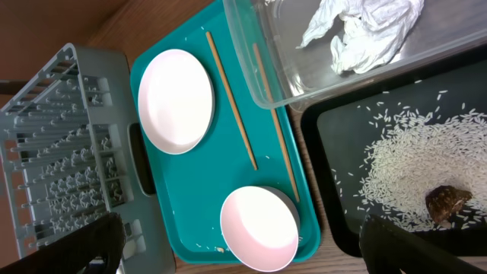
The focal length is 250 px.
Ignoring left-right and up-down, how far ahead of the fingers along the tool axis is the white plate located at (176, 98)? (Unit: centimetres)
37.1
Ignoring left-right and up-down, how far ahead of the fingers along the tool axis is the bowl located at (259, 218)? (Unit: centimetres)
22.0
Ignoring left-right and up-down, how far ahead of the fingers along the tool axis is the black tray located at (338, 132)? (Unit: centimetres)
22.2
Does the bowl located at (259, 218) sit on the left-hand side of the gripper in this picture?
Nope
Please report the left/right offset of the black tray from the gripper. (Unit: centimetres) Positive means right.
12.5
How far to the left or right of where the gripper is pointing is the white plate? (Unit: centimetres) Use signs: + is right.
-12.2
